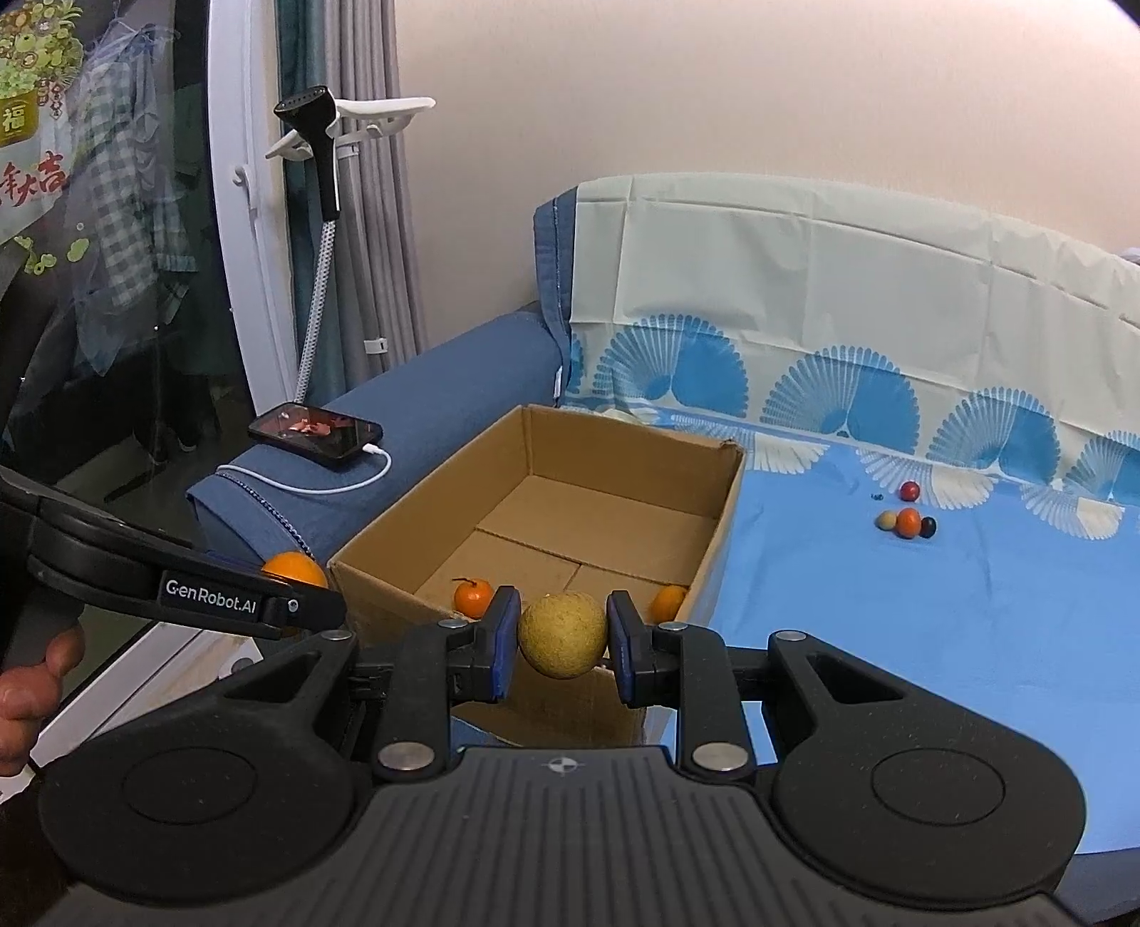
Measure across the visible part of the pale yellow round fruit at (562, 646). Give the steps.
Physical size ≈ 2.1 cm
Edges: (562, 592), (562, 679)
Apparent size = 679 − 592 = 87 px
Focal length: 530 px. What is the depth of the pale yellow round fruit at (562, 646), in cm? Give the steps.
Depth = focal length × physical size ÷ apparent size = 530 × 2.1 ÷ 87 = 12.8 cm
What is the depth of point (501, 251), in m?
1.125
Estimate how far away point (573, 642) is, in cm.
12.1
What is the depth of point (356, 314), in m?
1.011
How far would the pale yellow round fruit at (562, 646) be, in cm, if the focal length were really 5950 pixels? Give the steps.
Depth = focal length × physical size ÷ apparent size = 5950 × 2.1 ÷ 87 = 143.6 cm
